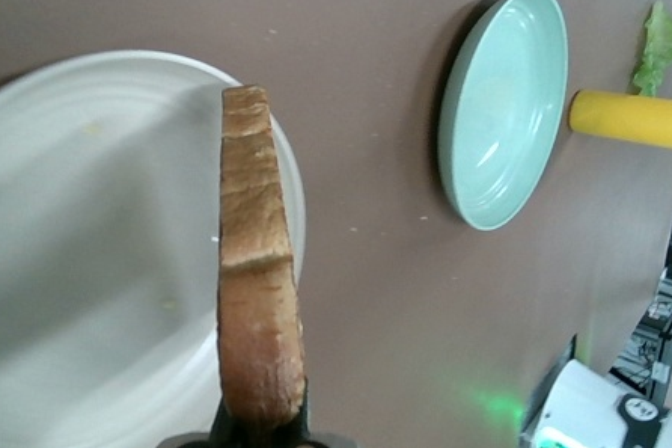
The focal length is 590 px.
<question>Check whether the slice @ [259, 272] measures more than 1.8 in from side to side.</question>
<answer>No.</answer>
<question>Depth-wise, which is further back, the plate @ [9, 272] or the slice @ [259, 272]?</question>
<answer>plate</answer>
<question>So how far is the slice @ [259, 272] from the plate @ [9, 272]? (in inches) A rough figure will do. Leave out the unit.</question>
<answer>6</answer>
